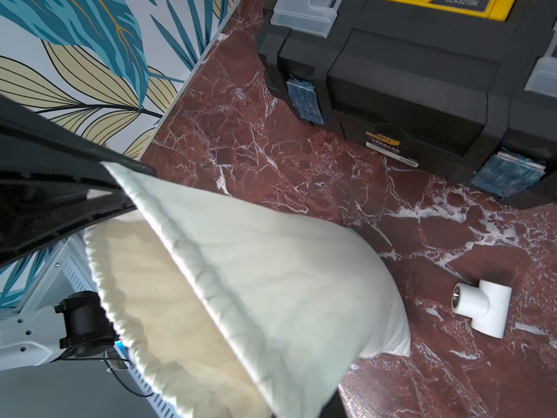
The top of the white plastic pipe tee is 35 mm above the work surface.
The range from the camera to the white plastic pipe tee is 317 mm.
